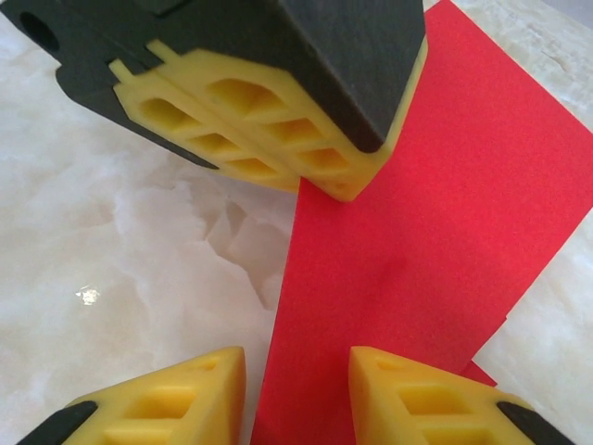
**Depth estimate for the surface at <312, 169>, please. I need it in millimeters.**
around 79 mm

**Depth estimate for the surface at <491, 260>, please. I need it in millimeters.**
around 144 mm

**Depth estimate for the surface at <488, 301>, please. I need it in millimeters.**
around 137 mm

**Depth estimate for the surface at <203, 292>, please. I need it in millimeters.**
around 122 mm

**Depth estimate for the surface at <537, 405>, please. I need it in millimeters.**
around 126 mm

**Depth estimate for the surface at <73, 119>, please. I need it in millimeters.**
around 151 mm

